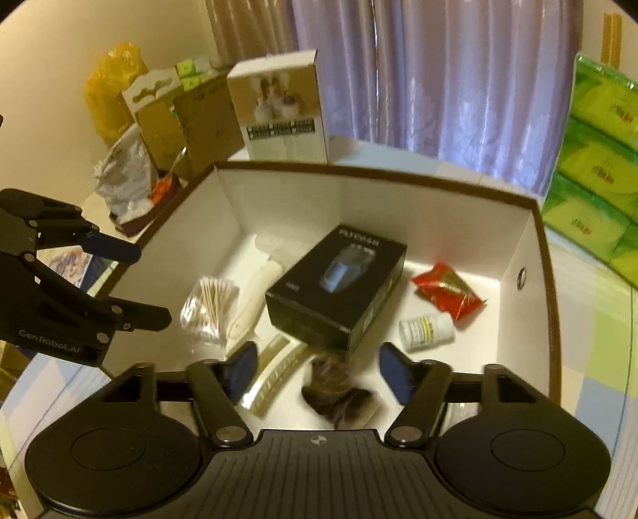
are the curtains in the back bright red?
No, they're pale purple and tan.

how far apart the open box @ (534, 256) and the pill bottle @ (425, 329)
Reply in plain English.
Roughly 11.6 cm.

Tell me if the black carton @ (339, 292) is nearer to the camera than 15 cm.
no

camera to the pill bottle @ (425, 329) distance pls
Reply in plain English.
It's about 24.9 cm away.

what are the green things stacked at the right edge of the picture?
They're green plastic-wrapped packs that look like tissues.

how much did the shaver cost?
Can't tell, there's no price visible in the photo.

